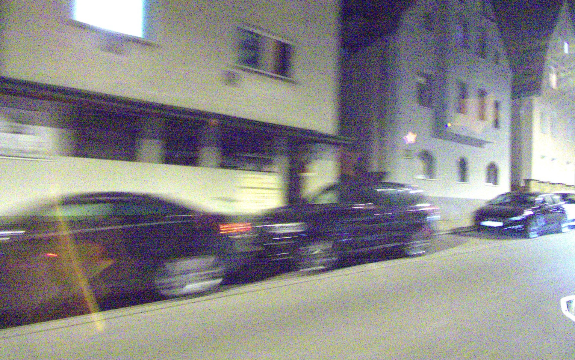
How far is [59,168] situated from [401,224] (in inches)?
302

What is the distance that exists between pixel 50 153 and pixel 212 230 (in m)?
4.72

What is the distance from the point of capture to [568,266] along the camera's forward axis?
5855mm

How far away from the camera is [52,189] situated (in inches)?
253

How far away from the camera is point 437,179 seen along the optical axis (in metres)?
13.6

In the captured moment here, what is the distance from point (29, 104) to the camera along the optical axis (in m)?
6.28

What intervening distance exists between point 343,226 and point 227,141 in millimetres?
10445

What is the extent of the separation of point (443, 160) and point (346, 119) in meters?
4.90

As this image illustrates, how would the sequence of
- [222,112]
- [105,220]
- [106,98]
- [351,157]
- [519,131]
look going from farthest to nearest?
1. [519,131]
2. [351,157]
3. [222,112]
4. [106,98]
5. [105,220]

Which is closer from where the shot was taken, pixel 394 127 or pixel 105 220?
pixel 105 220

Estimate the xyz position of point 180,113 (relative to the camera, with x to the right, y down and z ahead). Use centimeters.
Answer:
(-264, -158, 713)

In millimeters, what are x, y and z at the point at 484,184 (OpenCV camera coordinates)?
(10406, 92, 15734)

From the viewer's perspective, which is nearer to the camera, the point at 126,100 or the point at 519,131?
the point at 126,100

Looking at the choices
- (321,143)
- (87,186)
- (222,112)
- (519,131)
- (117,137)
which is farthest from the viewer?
(519,131)

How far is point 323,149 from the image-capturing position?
405 inches

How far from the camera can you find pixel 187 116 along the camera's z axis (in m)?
7.24

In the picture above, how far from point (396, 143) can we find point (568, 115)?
19.6 m

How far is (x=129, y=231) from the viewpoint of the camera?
12.4ft

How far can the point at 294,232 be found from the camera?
520 cm

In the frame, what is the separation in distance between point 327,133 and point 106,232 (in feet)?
26.5

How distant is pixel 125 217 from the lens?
3.86m

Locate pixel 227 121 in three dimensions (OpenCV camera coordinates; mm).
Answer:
(-1647, -1515, 7749)

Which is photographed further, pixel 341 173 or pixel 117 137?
pixel 341 173
